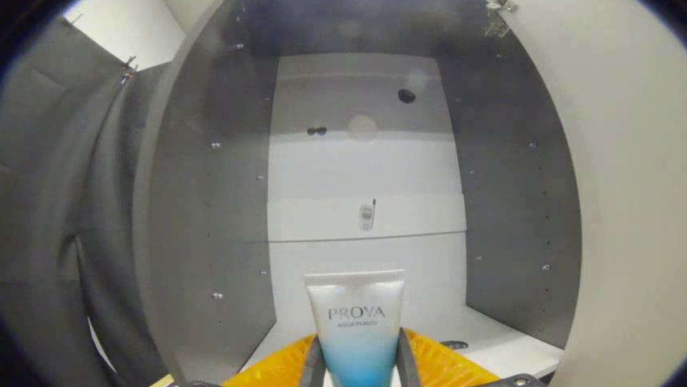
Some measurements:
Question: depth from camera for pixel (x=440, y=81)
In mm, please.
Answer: 188 millimetres.

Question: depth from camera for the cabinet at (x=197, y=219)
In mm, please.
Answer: 79 millimetres.

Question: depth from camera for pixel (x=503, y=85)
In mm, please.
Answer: 110 millimetres.

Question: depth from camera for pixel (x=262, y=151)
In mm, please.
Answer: 157 millimetres.

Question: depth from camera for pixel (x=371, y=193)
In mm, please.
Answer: 165 millimetres.

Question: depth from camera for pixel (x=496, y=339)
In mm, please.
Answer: 93 millimetres.

